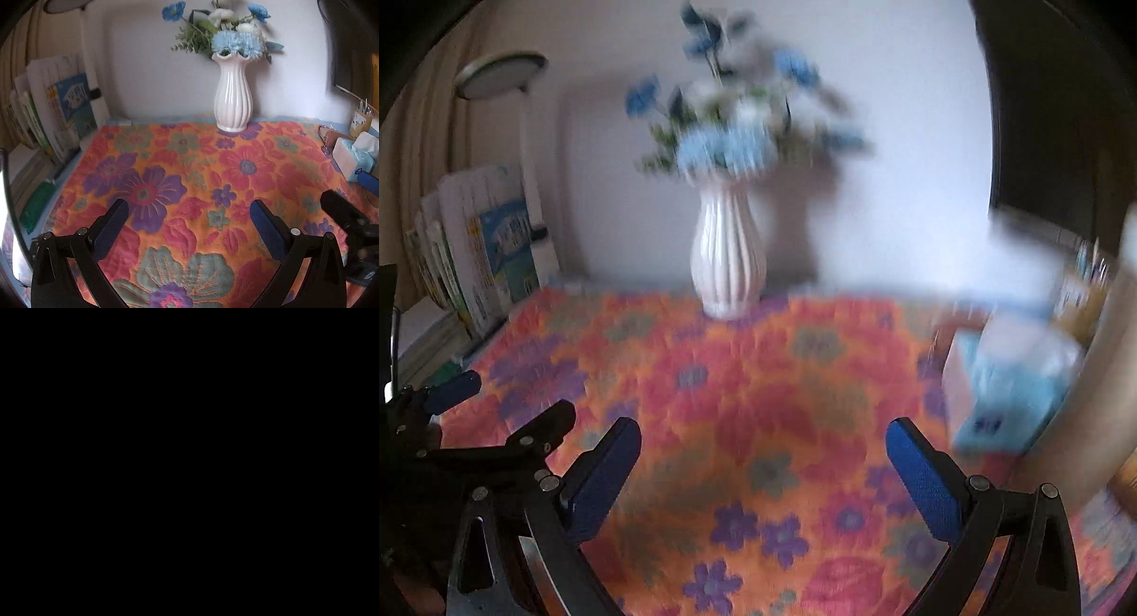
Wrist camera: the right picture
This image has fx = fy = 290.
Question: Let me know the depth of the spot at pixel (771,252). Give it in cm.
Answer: Approximately 44.7 cm.

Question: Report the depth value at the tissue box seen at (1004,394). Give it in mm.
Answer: Approximately 141 mm.

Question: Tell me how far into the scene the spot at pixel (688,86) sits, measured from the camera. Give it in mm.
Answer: Approximately 255 mm.

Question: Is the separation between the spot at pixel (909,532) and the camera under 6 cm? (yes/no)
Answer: No.

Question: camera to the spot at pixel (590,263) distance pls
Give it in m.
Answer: Approximately 0.484 m.

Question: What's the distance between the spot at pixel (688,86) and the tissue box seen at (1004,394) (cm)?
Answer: Approximately 44.1 cm.

